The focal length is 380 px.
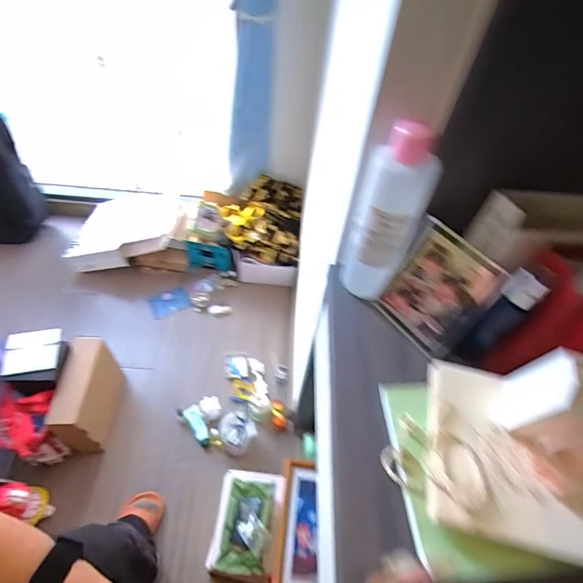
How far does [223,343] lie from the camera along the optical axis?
1416 millimetres

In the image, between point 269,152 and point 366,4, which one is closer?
point 366,4

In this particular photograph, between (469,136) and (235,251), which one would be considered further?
(235,251)

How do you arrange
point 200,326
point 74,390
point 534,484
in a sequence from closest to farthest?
point 534,484
point 74,390
point 200,326

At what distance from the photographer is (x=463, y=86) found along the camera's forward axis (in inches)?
16.96

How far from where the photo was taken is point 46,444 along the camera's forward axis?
100.9 cm

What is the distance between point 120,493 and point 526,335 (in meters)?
1.150

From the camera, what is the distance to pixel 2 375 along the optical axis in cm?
98.7

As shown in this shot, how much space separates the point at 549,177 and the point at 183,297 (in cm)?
124.3

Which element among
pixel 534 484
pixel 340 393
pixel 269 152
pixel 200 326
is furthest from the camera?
pixel 269 152

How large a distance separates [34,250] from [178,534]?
1175mm

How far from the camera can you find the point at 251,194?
1473 mm

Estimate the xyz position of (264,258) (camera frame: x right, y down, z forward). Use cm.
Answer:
(-10.4, -12.9, 147.1)

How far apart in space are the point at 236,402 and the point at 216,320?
0.357m

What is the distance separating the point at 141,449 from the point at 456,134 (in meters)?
1.187

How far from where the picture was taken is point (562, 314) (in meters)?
0.429

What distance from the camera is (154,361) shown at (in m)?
1.384

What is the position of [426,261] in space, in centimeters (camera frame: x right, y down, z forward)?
(18.7, -4.2, 52.6)

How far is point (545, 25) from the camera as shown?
0.398 m

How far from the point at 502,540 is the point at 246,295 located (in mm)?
1211

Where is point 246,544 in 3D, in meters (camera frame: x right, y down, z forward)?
(-0.099, 0.552, 0.830)

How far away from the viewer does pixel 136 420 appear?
3.980ft

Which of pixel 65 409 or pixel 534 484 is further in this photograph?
pixel 65 409
